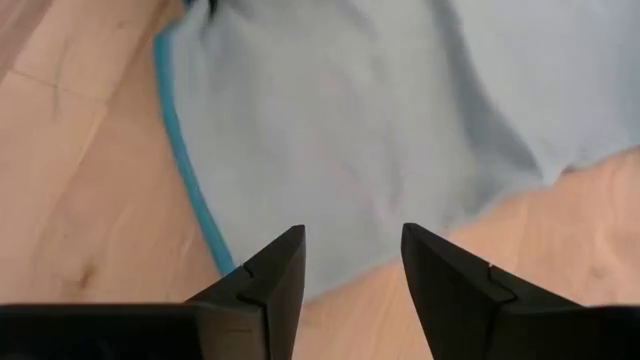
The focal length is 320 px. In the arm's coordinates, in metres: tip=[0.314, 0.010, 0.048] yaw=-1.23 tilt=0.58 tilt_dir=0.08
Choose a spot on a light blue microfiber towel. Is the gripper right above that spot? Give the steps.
Light blue microfiber towel: pixel (367, 114)
Where the gripper would land: (322, 239)
Error right in the image ≈ 0.026 m
Error up in the image ≈ 0.069 m
Image right, in the arm's axes = (cos(yaw), sin(yaw)) = (cos(-1.23), sin(-1.23)) = (0.334, -0.942)
Image up, in the arm's axes = (-sin(yaw), cos(yaw)) = (0.942, 0.334)
Move = error right * image right + error up * image up = 0.026 * (0.334, -0.942) + 0.069 * (0.942, 0.334) = (0.074, -0.001) m
New position = tip + move = (0.314, 0.010) + (0.074, -0.001) = (0.388, 0.009) m
Length of the move = sqrt(0.074^2 + (-0.001)^2) = 0.074 m
Lined up (within 0.02 m)? 0.074 >= 0.02, so no
